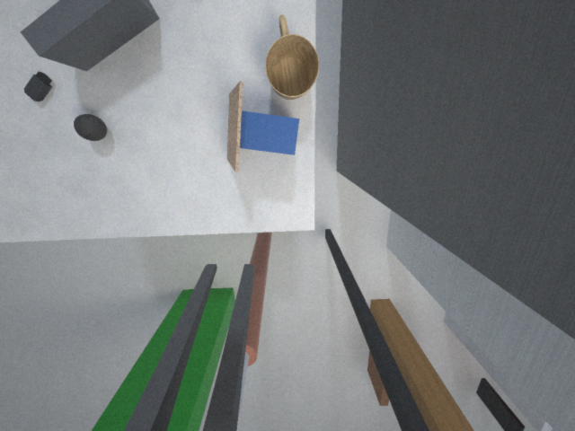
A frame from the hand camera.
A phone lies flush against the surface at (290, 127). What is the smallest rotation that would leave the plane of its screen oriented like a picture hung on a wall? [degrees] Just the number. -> 90
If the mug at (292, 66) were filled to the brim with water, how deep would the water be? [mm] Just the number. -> 79
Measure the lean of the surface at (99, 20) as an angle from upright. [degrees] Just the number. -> 0
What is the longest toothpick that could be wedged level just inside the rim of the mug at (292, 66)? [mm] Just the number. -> 80
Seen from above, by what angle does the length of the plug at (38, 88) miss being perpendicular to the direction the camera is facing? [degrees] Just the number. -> 41
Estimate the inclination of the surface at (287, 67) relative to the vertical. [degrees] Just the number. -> 90
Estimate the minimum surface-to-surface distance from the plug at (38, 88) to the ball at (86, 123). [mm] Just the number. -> 75
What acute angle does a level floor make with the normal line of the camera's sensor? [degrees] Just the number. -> 70
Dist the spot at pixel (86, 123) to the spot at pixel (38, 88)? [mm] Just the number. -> 115
